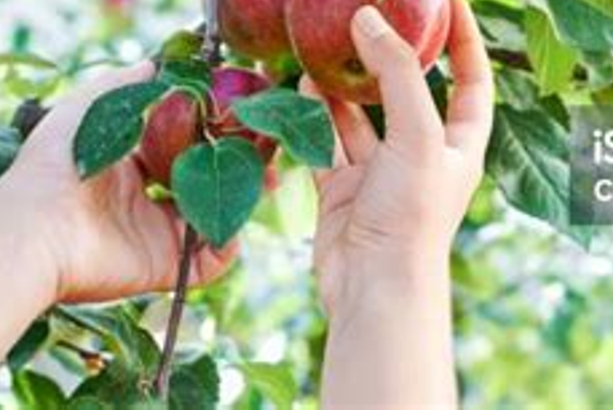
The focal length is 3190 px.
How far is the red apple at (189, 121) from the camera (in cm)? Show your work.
Endpoints: (138, 146), (276, 146)
Actual span ≈ 5.3 cm
Span in pixels = 276 - 138 = 138 px
Depth = focal length · actual span / span in pixels = 3190 · 5.3 / 138 = 122.5 cm
